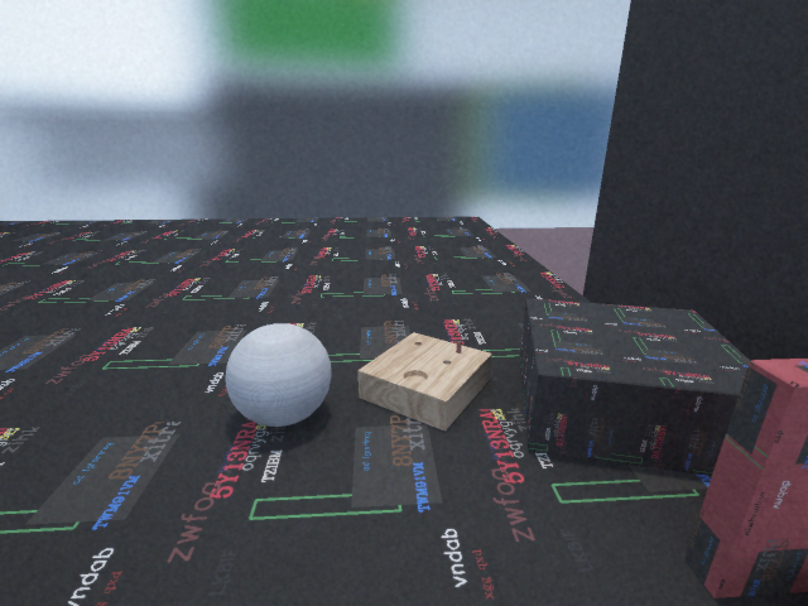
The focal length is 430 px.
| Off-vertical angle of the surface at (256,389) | 14 degrees |
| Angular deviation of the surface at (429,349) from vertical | 90 degrees |
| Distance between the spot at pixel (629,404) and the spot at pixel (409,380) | 5.4in |
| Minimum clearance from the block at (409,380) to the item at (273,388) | 0.8in |
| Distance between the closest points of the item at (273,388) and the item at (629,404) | 5.1in |
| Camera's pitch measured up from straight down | 69 degrees |
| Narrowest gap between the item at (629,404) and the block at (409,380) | 1.0in |
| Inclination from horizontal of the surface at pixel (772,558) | 90 degrees |
